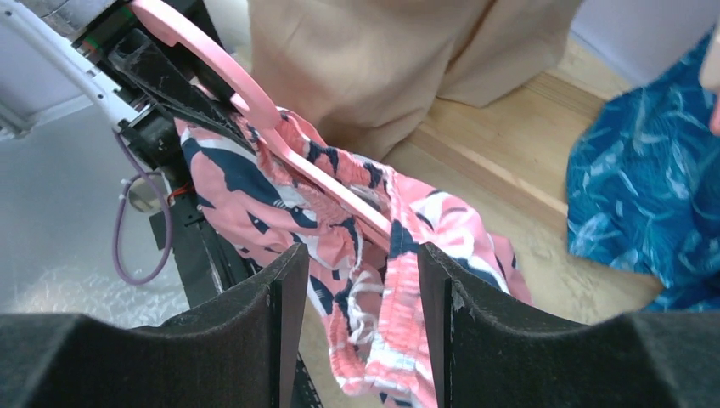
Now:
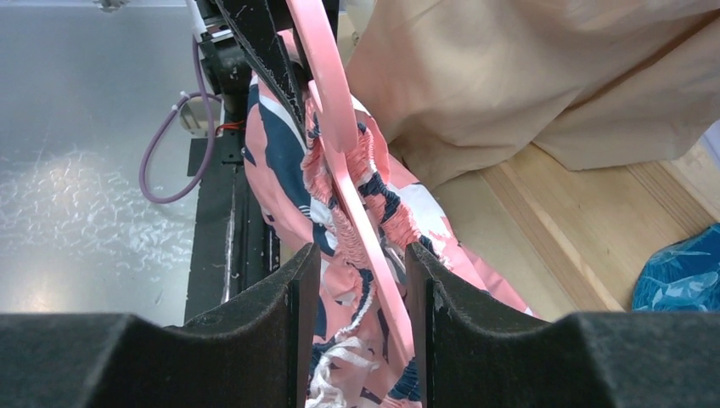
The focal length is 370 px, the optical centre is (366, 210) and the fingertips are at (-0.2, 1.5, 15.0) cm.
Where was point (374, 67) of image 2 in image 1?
[275, 94]
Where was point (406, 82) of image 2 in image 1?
[306, 95]
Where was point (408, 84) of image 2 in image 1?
[309, 95]
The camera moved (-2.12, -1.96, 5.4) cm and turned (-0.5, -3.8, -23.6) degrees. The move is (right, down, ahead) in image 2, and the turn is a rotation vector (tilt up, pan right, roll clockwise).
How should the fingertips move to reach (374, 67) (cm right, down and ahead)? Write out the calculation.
Same point in image 1: (275, 94)
Lens distortion: small
Corrected for the turn = (275, 94) rotated by (0.5, 3.8, 23.6) degrees = (354, 70)
Shift in x = 354 - 374 = -20 px
Pixels from centre = 354 - 366 = -12 px
Depth = (focal length * move right - pixels from centre * move ahead) / shift = (370 * (-2.12) - (-12) * 5.4) / (-20) = (-784.4 - (-64.8)) / (-20) = -719.6 / (-20) = 36.0 cm
Right of the camera = (x - centre x) * depth / focal length = (374 - 366) * 36.0 / 370 = 0.8 cm
Down from the camera = (y - centre y) * depth / focal length = (67 - 210) * 36.0 / 370 = -13.9 cm
From the fingertips = (right, down, depth) - fingertips = (0.8, -13.9, 36.0) - (-0.2, 1.5, 15.0) = (1.0, -15.4, 21.0) cm
Would closing now pinch that exact spot? no
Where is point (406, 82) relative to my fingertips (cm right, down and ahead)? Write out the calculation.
Same point in image 1: (306, 95)
Lens distortion: small
Corrected for the turn = (306, 95) rotated by (0.5, 3.8, 23.6) degrees = (382, 83)
Shift in x = 382 - 406 = -24 px
Pixels from centre = 382 - 366 = 16 px
Depth = (focal length * move right - pixels from centre * move ahead) / shift = (370 * (-2.12) - 16 * 5.4) / (-24) = (-784.4 - 86.4) / (-24) = -870.8 / (-24) = 36.3 cm
Right of the camera = (x - centre x) * depth / focal length = (406 - 366) * 36.3 / 370 = 3.9 cm
Down from the camera = (y - centre y) * depth / focal length = (82 - 210) * 36.3 / 370 = -12.6 cm
From the fingertips = (right, down, depth) - fingertips = (3.9, -12.6, 36.3) - (-0.2, 1.5, 15.0) = (4.1, -14.1, 21.3) cm
Would closing now pinch that exact spot? no
